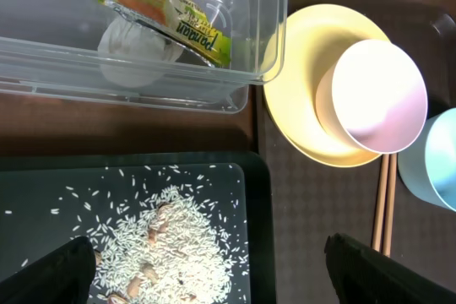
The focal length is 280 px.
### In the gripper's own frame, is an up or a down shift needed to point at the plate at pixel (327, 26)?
up

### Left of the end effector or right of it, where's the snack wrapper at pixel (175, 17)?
left

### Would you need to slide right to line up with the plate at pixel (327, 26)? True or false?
True.

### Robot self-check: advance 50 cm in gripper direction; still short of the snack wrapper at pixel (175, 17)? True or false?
False.

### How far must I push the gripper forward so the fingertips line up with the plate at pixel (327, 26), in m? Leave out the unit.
0.28

